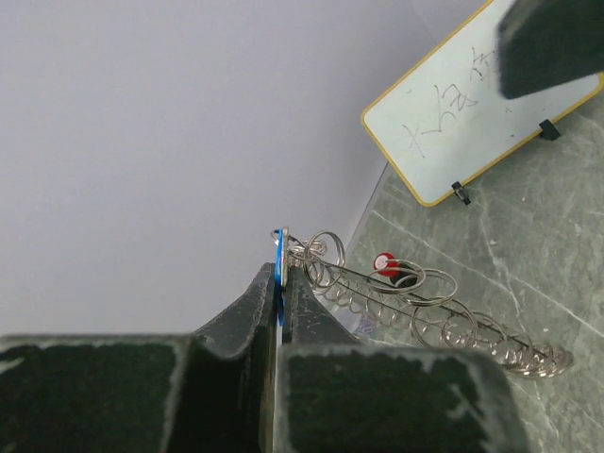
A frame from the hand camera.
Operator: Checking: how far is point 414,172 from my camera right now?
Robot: 62.6 cm
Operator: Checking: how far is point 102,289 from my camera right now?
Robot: 50.9 cm
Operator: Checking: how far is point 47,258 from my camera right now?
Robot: 46.4 cm
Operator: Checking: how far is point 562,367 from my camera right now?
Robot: 41.5 cm
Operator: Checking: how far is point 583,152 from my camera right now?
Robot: 50.6 cm
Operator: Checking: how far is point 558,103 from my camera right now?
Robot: 52.6 cm
